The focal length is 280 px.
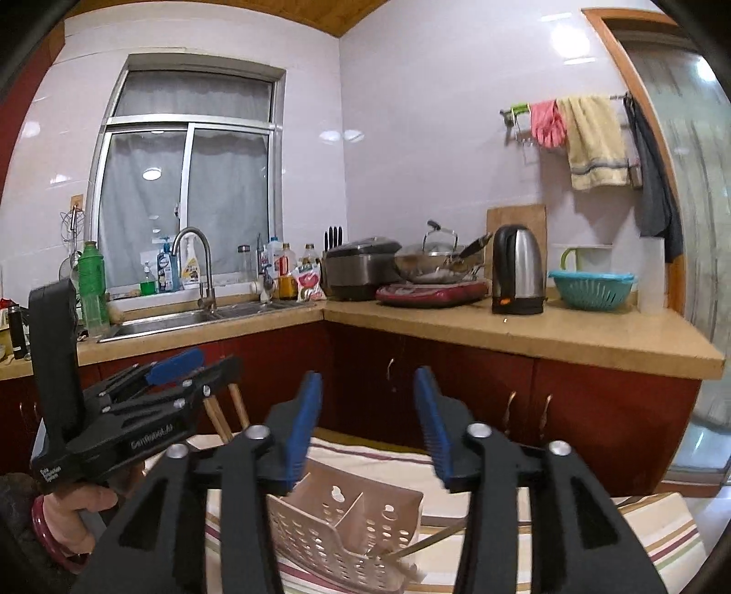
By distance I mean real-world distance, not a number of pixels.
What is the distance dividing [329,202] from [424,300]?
1128 millimetres

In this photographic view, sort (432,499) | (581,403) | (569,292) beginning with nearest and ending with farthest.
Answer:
1. (432,499)
2. (581,403)
3. (569,292)

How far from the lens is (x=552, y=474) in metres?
0.057

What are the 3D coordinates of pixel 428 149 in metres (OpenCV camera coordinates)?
(0.304, -0.783, 1.202)

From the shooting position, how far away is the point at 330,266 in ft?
3.734

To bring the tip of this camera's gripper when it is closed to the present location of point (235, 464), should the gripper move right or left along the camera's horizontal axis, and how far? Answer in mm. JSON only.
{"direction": "left", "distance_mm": 40}

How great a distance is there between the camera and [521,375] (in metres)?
0.488

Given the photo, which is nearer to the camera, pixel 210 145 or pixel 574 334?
pixel 574 334

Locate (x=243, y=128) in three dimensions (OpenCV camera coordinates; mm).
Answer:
(-760, -1111, 1345)

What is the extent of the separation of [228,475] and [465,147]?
4.410ft

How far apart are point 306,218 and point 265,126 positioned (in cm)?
69.8

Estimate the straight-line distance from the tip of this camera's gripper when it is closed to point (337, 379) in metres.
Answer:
0.917

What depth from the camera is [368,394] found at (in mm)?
880

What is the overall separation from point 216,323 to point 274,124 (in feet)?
4.539

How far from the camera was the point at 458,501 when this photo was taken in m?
0.324

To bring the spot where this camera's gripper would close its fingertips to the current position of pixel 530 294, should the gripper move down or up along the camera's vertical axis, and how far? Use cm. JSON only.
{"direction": "up", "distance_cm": 7.1}

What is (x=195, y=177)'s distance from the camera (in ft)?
4.140

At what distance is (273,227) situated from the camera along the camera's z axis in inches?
60.39

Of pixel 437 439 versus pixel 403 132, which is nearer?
pixel 437 439

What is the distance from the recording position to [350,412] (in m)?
0.978

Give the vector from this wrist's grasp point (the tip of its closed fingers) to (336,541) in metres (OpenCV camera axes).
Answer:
(-0.026, 0.152, 0.039)

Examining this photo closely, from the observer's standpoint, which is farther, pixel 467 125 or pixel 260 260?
pixel 260 260

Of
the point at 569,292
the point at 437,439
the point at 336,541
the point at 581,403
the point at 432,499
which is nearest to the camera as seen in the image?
the point at 437,439

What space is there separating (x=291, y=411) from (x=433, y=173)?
1352 mm

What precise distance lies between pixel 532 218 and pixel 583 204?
219mm

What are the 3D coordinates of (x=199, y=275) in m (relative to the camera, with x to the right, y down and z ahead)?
(-0.839, -0.166, 1.220)

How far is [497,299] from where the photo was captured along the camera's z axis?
671 millimetres
